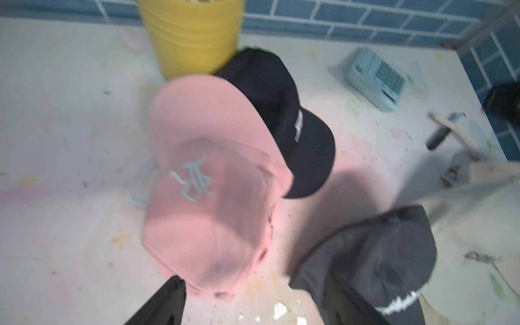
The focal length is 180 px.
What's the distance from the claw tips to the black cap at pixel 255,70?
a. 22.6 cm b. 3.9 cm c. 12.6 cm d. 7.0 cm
a
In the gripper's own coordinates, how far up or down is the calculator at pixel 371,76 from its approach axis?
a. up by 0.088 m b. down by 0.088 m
a
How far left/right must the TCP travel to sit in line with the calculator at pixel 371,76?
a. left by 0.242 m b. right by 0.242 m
b
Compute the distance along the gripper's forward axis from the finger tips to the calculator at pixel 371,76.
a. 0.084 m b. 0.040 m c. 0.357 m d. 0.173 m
c
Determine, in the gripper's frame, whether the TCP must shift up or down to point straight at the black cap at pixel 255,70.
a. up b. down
a
